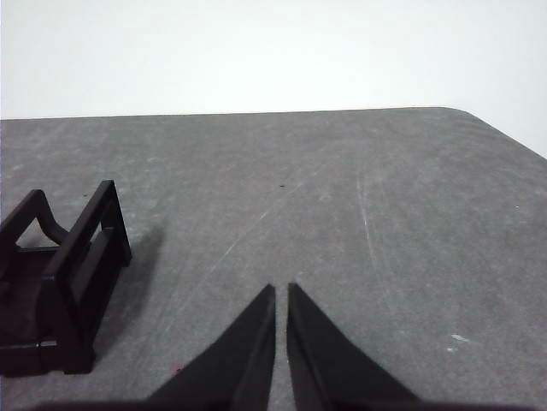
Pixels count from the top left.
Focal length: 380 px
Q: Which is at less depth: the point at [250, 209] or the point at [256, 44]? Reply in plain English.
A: Looking at the point at [250, 209] and the point at [256, 44], the camera sits closer to the point at [250, 209].
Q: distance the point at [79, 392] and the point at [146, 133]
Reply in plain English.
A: The estimated distance from the point at [146, 133] to the point at [79, 392] is 17.9 inches.
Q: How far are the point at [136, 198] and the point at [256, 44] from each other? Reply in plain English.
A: The real-world distance between the point at [136, 198] and the point at [256, 44] is approximately 14.1 inches.
